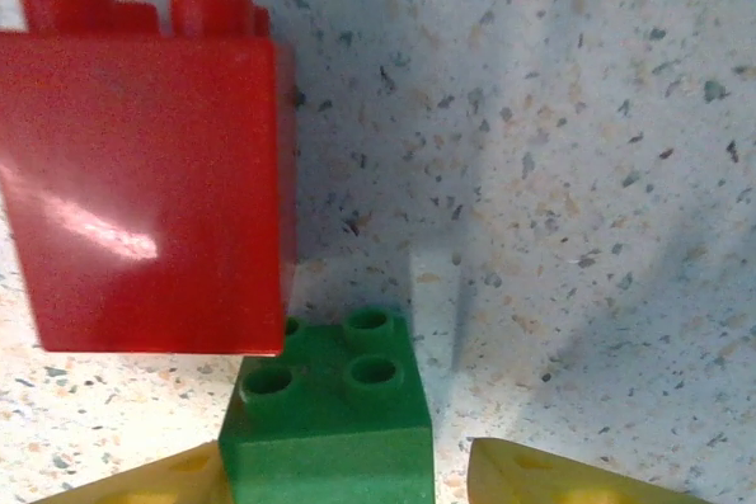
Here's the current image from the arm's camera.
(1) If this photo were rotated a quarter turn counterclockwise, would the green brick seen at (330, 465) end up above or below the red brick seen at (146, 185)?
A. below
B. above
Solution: B.
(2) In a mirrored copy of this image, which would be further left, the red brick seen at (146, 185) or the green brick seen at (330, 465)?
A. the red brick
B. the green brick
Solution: B.
